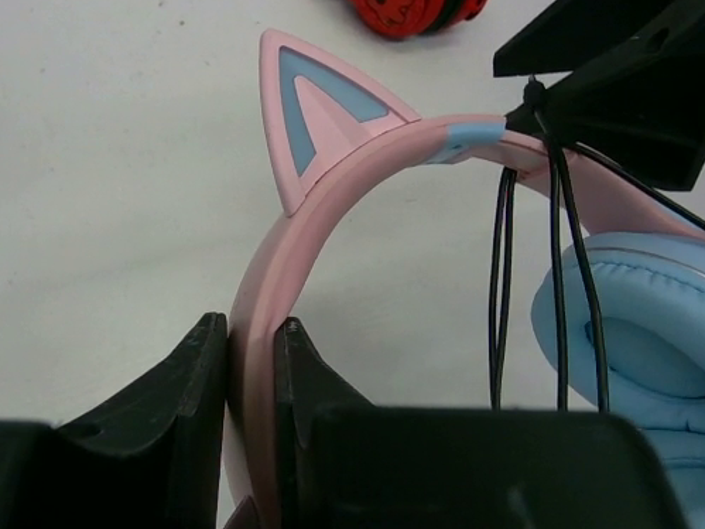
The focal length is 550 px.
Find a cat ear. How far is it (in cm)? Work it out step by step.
Location: (322, 109)
Edges: (261, 42), (346, 156)
Size in pixels = √((346 - 261)² + (156 - 42)²) = 142 px
Physical size ≈ 3.8 cm
Depth = focal length × physical size / size in pixels = 550 × 3.8 / 142 = 14.7 cm
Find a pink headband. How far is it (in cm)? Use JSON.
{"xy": [342, 135], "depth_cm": 14.5}
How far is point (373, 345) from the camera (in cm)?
40.6
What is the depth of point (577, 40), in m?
0.241
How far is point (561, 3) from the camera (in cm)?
23.4
